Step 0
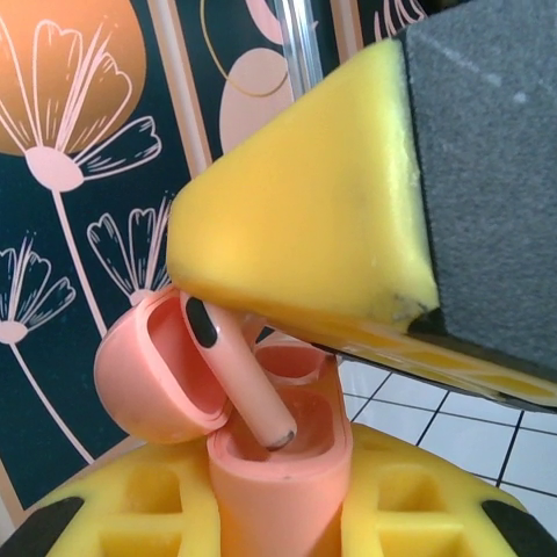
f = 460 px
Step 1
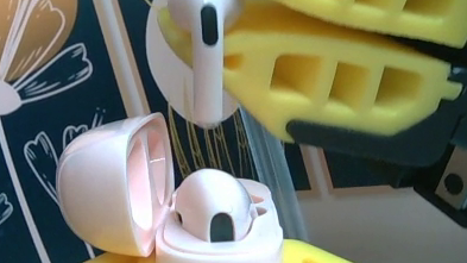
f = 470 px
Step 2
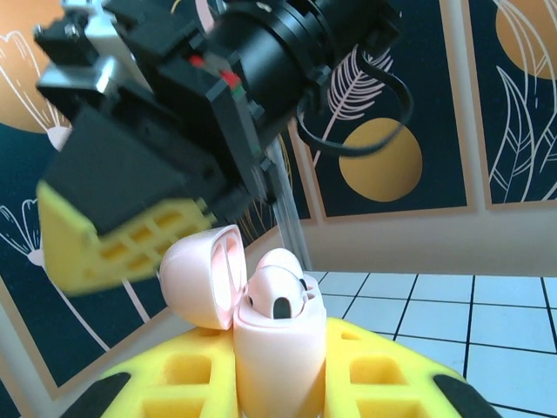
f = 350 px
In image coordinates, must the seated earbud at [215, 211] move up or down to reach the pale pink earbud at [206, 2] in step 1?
up
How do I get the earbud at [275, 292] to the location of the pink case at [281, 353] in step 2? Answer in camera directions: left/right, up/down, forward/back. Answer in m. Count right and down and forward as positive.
(0.001, 0.010, -0.007)
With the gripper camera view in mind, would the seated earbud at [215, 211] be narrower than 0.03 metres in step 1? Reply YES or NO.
YES
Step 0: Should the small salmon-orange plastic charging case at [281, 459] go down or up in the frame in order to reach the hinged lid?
up
